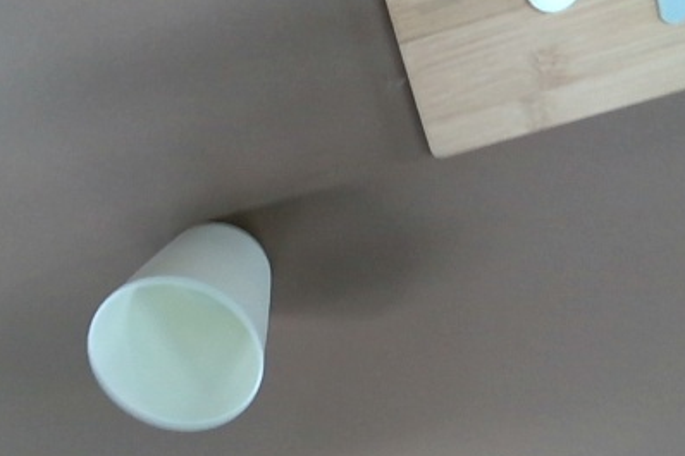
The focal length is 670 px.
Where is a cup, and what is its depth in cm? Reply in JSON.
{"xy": [178, 336], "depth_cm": 33.4}
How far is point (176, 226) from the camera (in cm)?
34.6
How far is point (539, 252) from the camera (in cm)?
33.4
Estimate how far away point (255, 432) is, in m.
0.395
